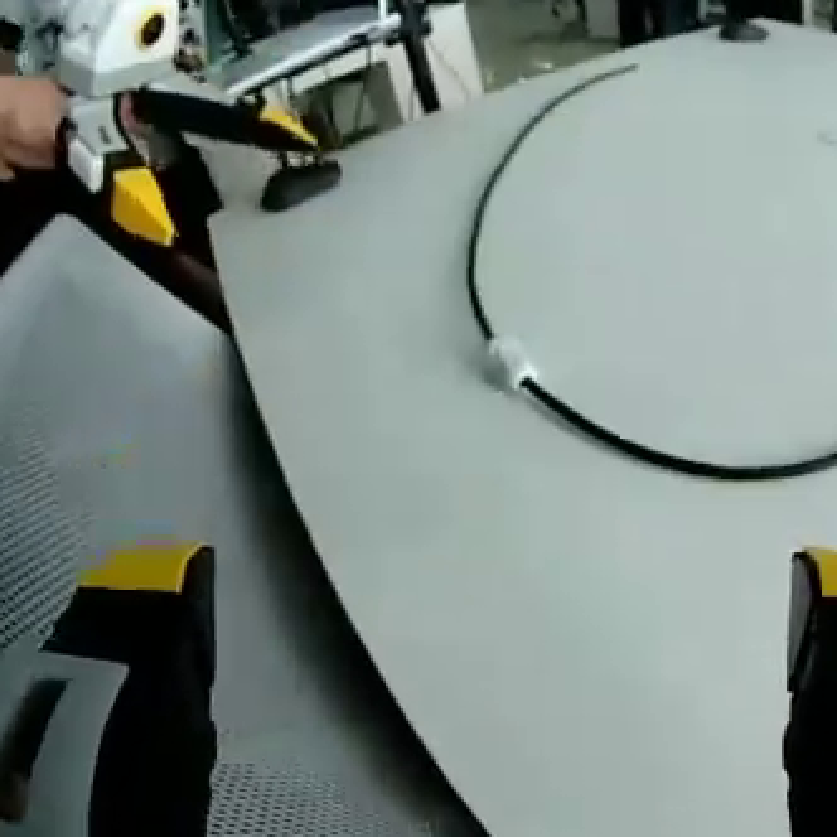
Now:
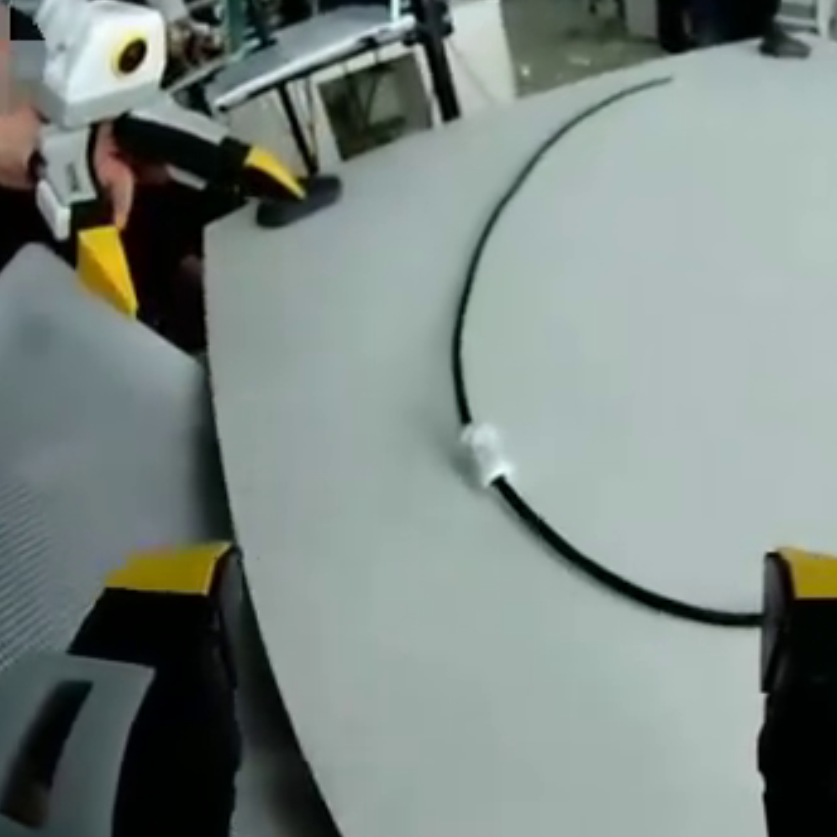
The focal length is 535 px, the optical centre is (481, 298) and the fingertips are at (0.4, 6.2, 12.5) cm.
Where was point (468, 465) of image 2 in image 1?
[496, 372]
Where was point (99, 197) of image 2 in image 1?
[130, 149]
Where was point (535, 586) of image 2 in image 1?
[568, 462]
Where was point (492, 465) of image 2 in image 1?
[519, 368]
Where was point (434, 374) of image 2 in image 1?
[453, 304]
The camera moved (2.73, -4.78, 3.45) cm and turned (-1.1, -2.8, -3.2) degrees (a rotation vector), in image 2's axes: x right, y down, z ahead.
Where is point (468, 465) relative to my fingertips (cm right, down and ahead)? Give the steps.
Match in image 1: (496, 372)
Lens distortion: small
Without the rotation = (496, 372) rotated by (1.1, 2.8, 3.2) degrees = (518, 363)
Disparity in y = 363 - 465 = -102 px
Pixels from centre = 363 - 298 = 65 px
Depth = (focal length * move down - pixels from centre * move ahead) / disparity = (535 * (-4.78) - 65 * 3.45) / (-102) = (-2557.3 - 224.25) / (-102) = -2781.55 / (-102) = 27.3 cm
Right of the camera: about -0.7 cm
Down from the camera: about 8.8 cm
Offset = (right, down, depth) - fingertips = (-0.7, 8.8, 27.3) - (0.4, 6.2, 12.5) = (-1.1, 2.6, 14.8) cm
Is that point where the fingertips would close? no
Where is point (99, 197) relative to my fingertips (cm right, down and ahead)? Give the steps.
Match in image 1: (130, 149)
Lens distortion: too large to triangulate
Estimated depth: about 21.8 cm
Right of the camera: about -19.5 cm
Down from the camera: about -5.2 cm
Offset = (right, down, depth) - fingertips = (-19.5, -5.2, 21.8) - (0.4, 6.2, 12.5) = (-19.9, -11.4, 9.3) cm
Is that point where the fingertips would close? no
